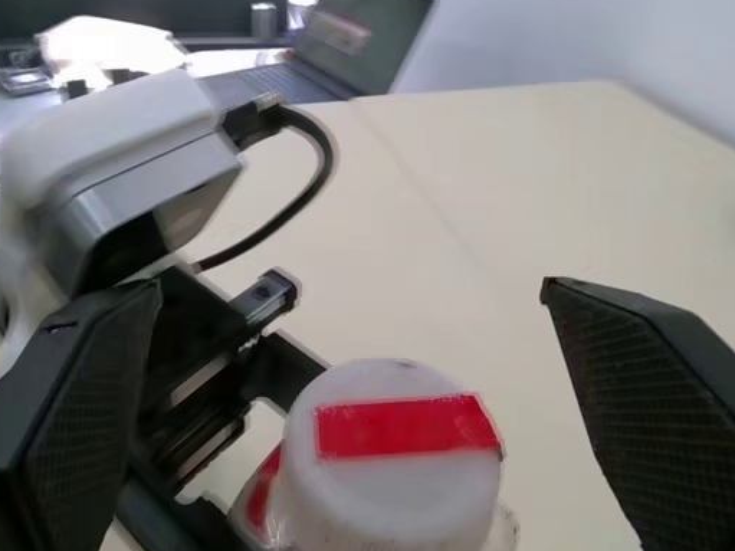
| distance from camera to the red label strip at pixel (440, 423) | 0.104 meters |
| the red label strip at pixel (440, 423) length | 0.032 meters |
